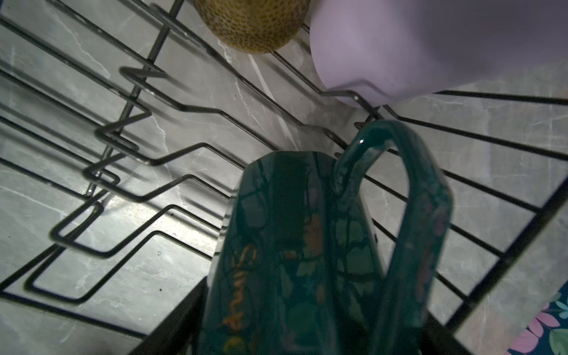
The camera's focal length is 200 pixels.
1. How far apart are pixel (254, 116) and pixel (121, 18) in real space, point to point?
Estimated: 4.2 inches.
2. Find the distance between pixel (91, 23) and the camera.
Pixel (91, 23) sits about 5.3 inches away.
3. How far off is pixel (166, 171) from pixel (85, 47)?
Looks like 3.6 inches.
